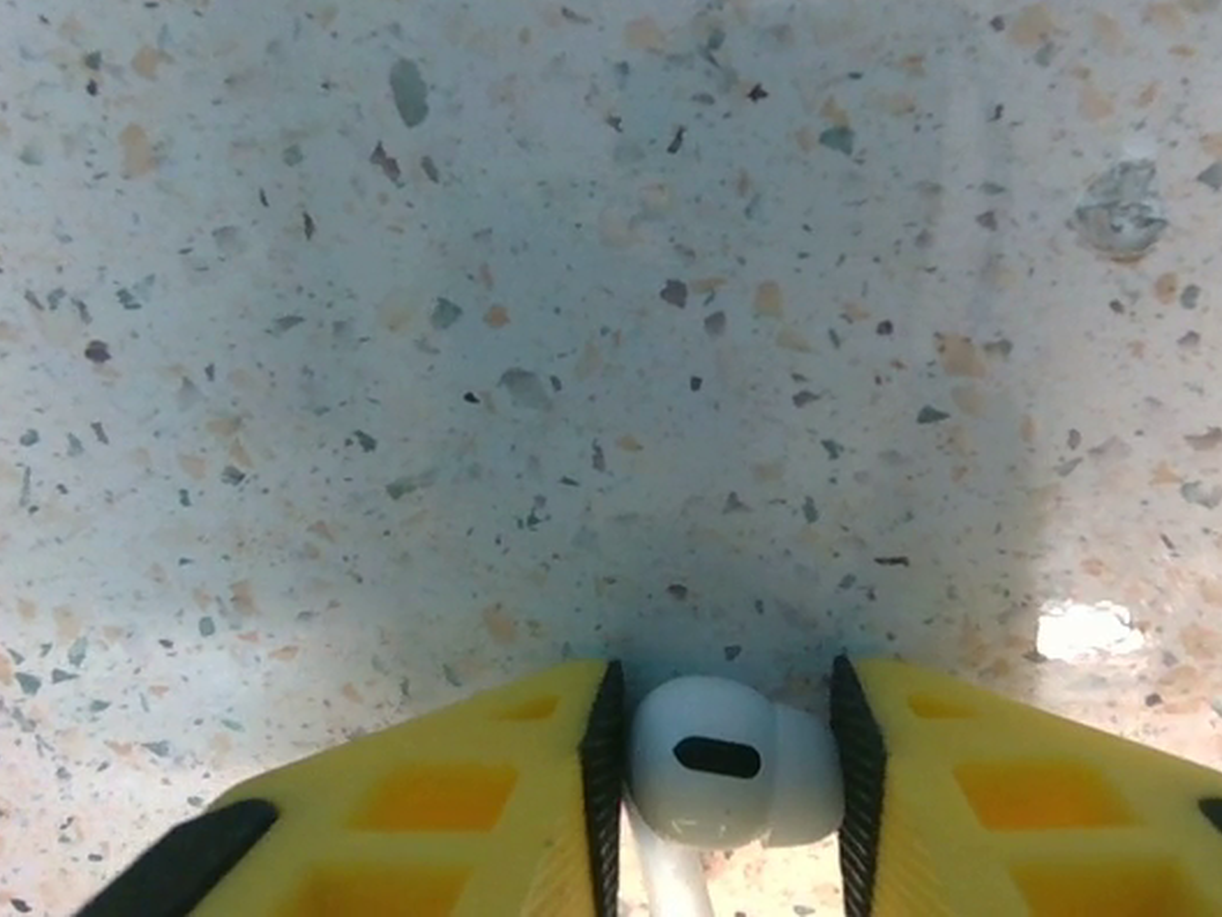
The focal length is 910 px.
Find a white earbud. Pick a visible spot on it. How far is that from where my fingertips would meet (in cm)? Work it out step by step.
Where the fingertips would meet: at (730, 707), depth ≈ 9.3 cm
White earbud: at (731, 768), depth ≈ 8.2 cm
Forward = object depth - fingertip depth = 8.2 - 9.3 = -1.1 cm
Right of the fingertips ≈ 0.0 cm
Down from the fingertips ≈ 0.1 cm
Distance = √(forward² + right² + down²) = √((-1.1)² + 0.0² + 0.1²) = 1.1 cm
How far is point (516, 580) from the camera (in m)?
0.09
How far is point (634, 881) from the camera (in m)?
0.10
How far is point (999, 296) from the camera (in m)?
0.08
